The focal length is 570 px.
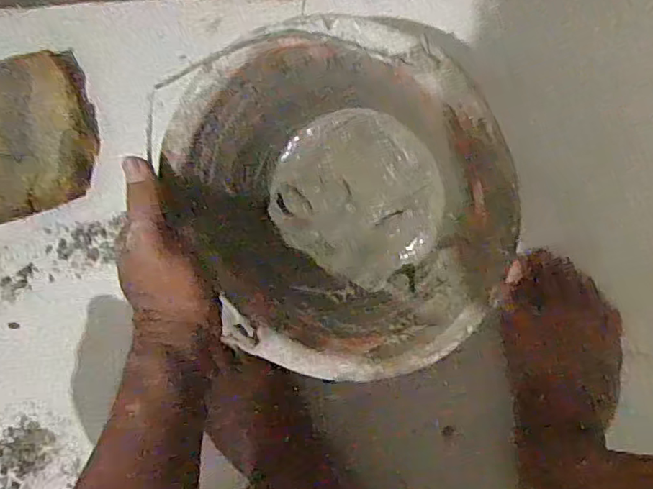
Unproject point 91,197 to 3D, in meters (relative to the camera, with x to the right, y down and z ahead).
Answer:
(-0.245, -0.049, 0.594)

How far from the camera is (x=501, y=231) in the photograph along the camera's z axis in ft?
1.266

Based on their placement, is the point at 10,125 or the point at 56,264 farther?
the point at 56,264

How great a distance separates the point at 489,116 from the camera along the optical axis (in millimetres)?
376

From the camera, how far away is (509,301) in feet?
1.709

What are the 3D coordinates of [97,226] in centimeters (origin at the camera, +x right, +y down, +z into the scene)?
(-23.8, -1.9, 59.0)

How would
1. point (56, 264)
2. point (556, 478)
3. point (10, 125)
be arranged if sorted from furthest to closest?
point (56, 264)
point (10, 125)
point (556, 478)

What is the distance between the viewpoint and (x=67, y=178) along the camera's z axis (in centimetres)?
57.8

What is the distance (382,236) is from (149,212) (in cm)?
22.4

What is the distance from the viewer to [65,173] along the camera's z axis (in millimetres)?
575

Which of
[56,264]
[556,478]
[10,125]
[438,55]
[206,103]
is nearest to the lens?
[438,55]

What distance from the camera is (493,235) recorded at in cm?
39.0

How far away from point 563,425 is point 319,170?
0.318 m

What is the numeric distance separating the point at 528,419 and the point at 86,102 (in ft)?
1.726

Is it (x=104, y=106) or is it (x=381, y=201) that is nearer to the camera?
(x=381, y=201)

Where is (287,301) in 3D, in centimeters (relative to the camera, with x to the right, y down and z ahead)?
(-3.1, 4.6, 46.0)

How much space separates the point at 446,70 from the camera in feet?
1.215

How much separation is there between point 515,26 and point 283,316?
34.2 cm

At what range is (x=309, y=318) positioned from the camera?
45.3cm

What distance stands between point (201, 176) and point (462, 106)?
0.202 metres

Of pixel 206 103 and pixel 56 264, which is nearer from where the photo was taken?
pixel 206 103

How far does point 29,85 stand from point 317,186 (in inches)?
11.45

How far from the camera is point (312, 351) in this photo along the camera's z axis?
1.382ft
